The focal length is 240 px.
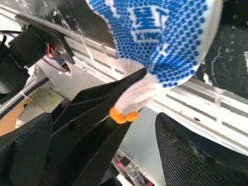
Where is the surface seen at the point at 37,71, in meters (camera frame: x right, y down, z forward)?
(-0.297, -0.073, 0.804)

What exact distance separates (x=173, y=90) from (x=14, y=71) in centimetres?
29.8

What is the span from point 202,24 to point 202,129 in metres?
0.15

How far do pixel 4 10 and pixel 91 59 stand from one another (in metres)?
0.37

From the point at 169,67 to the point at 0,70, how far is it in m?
0.33

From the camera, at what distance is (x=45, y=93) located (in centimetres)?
87.2

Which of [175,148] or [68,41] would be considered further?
[68,41]

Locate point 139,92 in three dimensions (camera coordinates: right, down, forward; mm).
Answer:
(11, -1, 182)

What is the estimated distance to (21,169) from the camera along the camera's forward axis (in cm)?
9.4

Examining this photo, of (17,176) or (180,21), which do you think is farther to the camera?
(180,21)

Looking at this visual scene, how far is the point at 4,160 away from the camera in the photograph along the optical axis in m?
0.08

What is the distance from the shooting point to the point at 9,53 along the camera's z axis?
42.3cm

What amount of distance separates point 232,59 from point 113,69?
194 mm

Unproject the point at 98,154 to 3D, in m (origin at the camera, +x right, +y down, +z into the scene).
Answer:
(-0.021, 0.050, 0.197)

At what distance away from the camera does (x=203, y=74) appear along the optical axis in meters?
0.21

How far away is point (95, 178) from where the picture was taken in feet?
0.64

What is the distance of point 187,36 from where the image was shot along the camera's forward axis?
153 mm

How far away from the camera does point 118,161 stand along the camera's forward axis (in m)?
0.86

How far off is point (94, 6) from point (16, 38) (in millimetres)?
281

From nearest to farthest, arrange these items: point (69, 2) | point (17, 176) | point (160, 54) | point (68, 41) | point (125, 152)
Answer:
point (17, 176) < point (160, 54) < point (69, 2) < point (68, 41) < point (125, 152)

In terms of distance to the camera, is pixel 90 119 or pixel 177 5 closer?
pixel 177 5

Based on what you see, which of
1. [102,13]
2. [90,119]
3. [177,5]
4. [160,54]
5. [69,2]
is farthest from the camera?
[69,2]

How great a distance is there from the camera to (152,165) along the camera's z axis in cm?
61.3
